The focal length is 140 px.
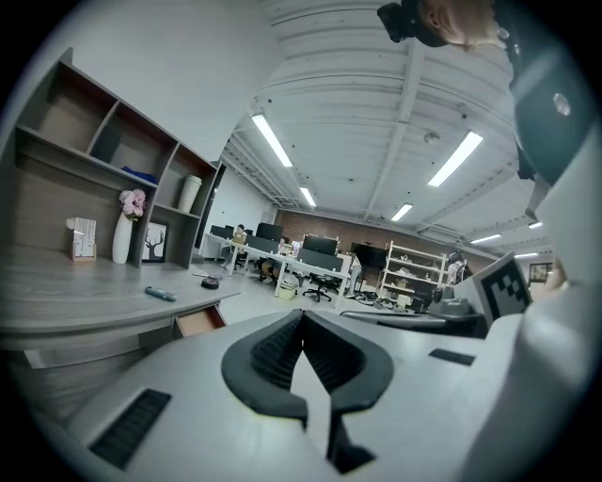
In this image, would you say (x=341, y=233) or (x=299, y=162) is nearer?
(x=299, y=162)

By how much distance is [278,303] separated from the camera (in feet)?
7.538

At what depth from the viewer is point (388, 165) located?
6.626ft

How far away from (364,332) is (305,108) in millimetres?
2458

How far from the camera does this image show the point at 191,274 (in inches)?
22.69

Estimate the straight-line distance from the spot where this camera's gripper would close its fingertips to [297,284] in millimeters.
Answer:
2862

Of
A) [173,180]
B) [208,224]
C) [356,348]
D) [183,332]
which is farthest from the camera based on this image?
[208,224]

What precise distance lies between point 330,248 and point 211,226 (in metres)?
3.026

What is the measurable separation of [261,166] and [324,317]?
3.896 meters

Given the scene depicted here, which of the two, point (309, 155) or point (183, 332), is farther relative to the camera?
point (309, 155)

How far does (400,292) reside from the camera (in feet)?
12.931

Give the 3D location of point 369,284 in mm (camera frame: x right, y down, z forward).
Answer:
(2431, 1507, 4565)

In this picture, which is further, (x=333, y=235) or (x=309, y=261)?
(x=333, y=235)

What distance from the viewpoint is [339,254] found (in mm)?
2391

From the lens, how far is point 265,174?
3.652 meters

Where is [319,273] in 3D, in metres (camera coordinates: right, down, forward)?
(0.342, 0.549, 2.400)

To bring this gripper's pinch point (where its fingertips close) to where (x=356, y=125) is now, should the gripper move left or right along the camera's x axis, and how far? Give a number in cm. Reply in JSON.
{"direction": "right", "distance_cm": 82.8}

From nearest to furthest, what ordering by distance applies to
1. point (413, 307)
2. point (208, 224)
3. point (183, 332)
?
1. point (183, 332)
2. point (413, 307)
3. point (208, 224)

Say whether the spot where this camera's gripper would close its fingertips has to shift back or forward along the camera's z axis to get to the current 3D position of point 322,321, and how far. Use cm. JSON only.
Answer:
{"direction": "back", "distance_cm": 2.5}

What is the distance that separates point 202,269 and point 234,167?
2784mm

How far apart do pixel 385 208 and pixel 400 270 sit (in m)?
2.088

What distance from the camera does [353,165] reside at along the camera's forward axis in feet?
8.587

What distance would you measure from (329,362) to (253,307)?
214.5 centimetres

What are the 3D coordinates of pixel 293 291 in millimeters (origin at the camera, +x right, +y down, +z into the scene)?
(-128, 990, 2738)

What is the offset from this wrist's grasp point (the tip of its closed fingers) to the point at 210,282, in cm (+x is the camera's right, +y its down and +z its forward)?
(-37.4, 11.6, 40.8)

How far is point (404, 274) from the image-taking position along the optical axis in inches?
155.86

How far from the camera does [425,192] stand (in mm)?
2538
